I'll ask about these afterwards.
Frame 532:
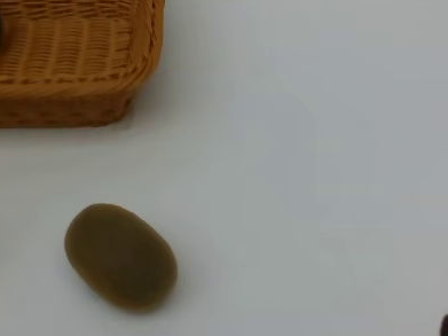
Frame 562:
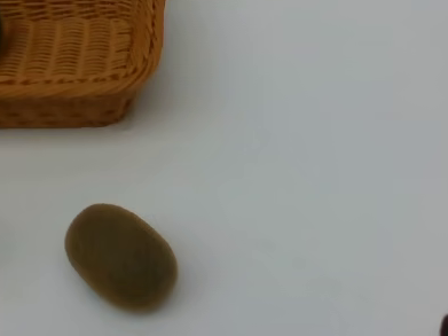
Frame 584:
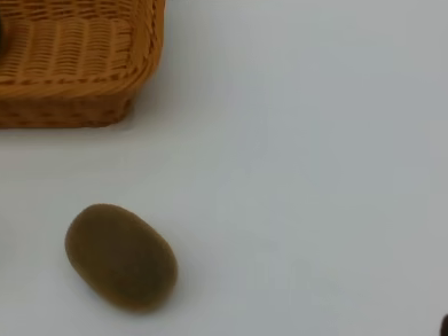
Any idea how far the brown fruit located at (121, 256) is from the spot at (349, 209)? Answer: 6.7 inches
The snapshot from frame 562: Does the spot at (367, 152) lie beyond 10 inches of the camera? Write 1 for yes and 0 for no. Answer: 1
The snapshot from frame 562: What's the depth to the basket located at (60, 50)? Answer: 24.9 inches
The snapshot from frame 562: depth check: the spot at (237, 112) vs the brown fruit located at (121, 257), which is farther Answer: the spot at (237, 112)
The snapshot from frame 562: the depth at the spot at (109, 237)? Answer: 17.0 inches
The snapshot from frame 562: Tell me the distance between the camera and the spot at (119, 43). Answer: 25.2 inches
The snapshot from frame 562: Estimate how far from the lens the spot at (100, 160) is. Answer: 21.1 inches
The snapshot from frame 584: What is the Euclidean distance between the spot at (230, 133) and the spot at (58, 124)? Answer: 5.6 inches
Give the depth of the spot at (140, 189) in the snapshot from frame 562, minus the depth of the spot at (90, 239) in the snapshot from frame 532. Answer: 3.2 inches
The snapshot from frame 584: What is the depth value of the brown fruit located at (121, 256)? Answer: 16.6 inches
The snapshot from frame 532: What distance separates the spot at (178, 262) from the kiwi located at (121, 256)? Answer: 2.2 inches
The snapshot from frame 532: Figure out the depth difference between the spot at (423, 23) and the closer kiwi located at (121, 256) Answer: 9.2 inches
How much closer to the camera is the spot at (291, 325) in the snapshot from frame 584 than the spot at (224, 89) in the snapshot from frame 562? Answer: 6.5 inches
